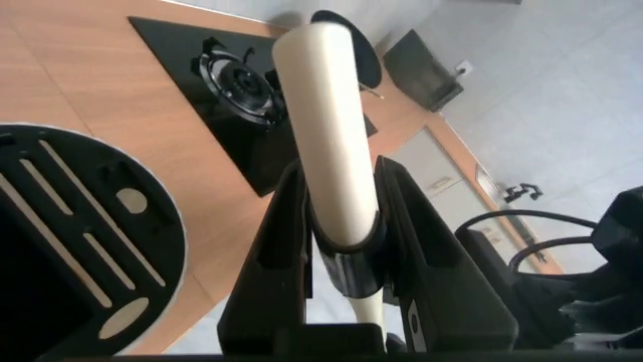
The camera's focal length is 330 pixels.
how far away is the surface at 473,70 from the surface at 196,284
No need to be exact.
roughly 6 ft
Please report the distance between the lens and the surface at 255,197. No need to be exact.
roughly 2 ft
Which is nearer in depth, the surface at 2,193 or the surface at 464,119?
the surface at 2,193
